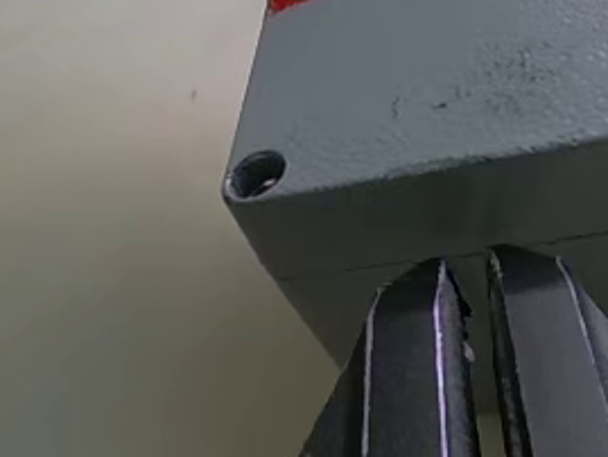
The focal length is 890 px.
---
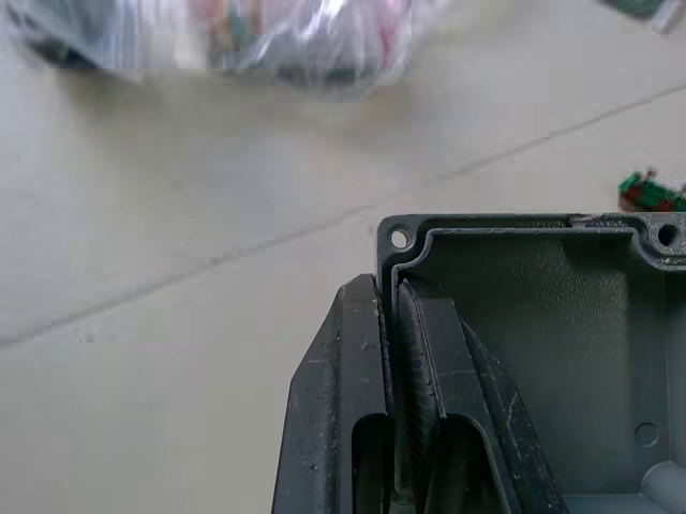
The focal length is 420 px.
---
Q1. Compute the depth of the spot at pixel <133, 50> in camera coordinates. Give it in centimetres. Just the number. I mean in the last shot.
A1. 19.5

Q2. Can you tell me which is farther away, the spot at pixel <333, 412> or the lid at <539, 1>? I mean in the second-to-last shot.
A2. lid at <539, 1>

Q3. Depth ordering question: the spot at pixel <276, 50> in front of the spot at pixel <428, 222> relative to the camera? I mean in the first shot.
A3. no

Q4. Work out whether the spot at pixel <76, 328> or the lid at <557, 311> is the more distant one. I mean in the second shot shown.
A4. spot at pixel <76, 328>

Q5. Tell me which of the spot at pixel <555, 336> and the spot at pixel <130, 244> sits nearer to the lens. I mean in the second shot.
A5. spot at pixel <555, 336>

